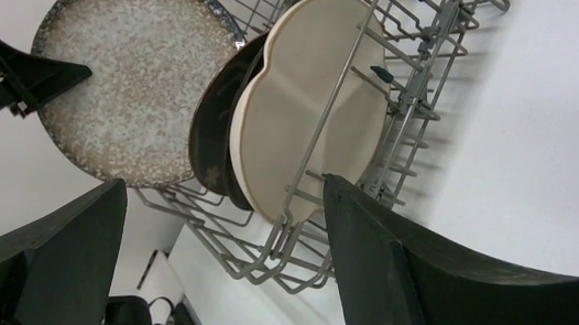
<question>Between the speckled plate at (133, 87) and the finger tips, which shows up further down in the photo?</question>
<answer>In the photo, the finger tips appear further down.</answer>
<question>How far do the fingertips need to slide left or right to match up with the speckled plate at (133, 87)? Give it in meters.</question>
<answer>0.13m to the left, approximately.</answer>
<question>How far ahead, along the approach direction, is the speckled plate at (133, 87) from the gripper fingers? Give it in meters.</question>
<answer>0.31m from the fingertips.</answer>
